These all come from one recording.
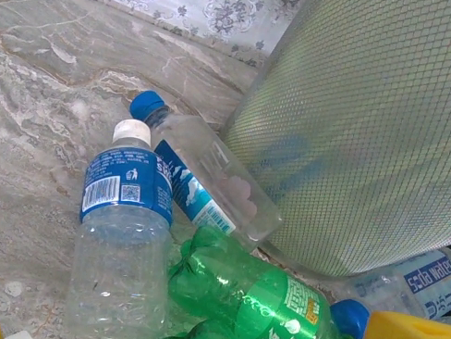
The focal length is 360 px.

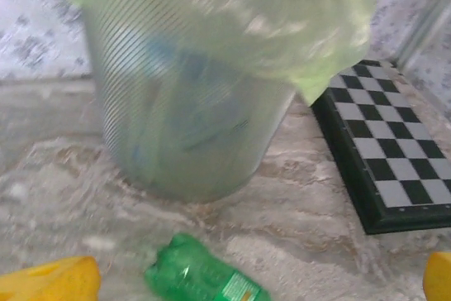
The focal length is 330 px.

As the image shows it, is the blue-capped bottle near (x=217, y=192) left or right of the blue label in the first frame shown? right
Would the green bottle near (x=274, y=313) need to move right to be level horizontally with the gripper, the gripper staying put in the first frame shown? No
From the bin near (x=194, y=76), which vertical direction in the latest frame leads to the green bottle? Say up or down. down
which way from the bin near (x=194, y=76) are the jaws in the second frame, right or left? right
